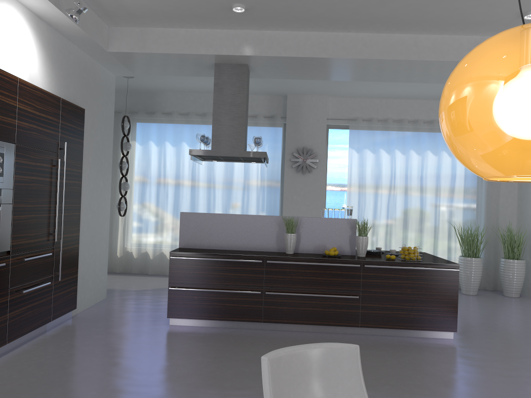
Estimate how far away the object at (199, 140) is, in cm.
598.1
